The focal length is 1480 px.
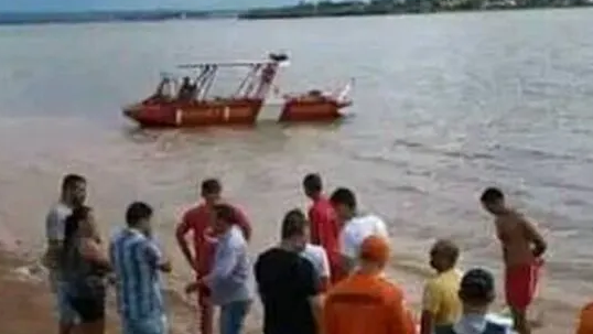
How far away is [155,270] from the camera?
10873 millimetres

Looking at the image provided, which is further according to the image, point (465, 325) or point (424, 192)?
point (424, 192)

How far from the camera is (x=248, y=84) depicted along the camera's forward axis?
5978 centimetres

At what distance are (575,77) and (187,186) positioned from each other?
4469cm

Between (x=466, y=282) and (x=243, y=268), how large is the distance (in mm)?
4769

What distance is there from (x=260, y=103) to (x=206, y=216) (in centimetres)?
3726

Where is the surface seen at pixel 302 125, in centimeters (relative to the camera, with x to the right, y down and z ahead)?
(21, -145, 5128)

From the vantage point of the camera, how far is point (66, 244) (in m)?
11.6

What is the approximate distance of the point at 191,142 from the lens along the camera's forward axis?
46.5 metres

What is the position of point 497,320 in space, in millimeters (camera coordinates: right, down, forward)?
(987, 752, 7228)

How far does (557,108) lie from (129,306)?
157ft

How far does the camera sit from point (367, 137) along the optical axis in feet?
161

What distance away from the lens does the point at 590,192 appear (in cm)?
3182

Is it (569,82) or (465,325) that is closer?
(465,325)

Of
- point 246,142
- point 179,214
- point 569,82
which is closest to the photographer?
point 179,214

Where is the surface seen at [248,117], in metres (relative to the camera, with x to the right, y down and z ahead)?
(-1.62, -1.68, 50.37)

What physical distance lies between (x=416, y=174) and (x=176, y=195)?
21.6 ft

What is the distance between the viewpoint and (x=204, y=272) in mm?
12909

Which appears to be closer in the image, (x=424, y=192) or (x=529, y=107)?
(x=424, y=192)

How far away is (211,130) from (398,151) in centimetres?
830

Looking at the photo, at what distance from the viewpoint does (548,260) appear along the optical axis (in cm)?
2222

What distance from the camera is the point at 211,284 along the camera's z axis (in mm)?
11722

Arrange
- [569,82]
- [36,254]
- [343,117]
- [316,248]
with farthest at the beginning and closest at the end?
[569,82] > [343,117] > [36,254] > [316,248]
